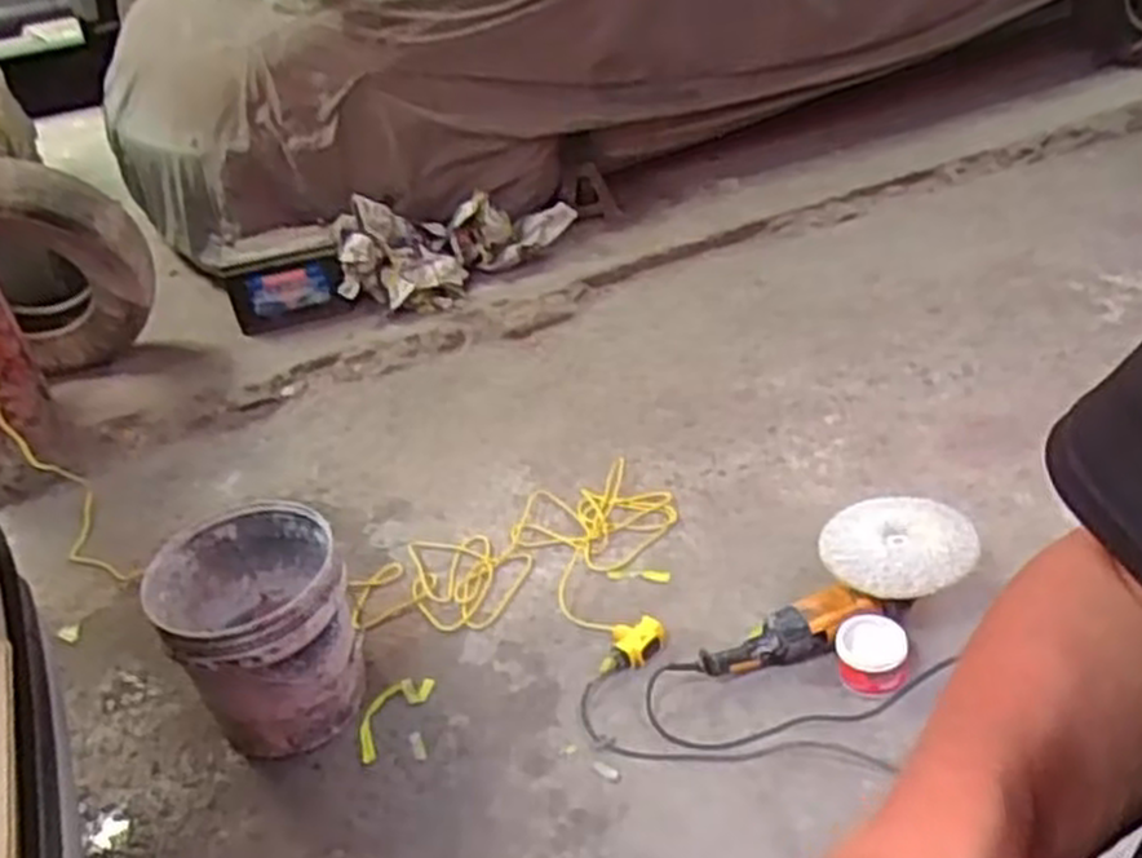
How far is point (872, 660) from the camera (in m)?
1.577
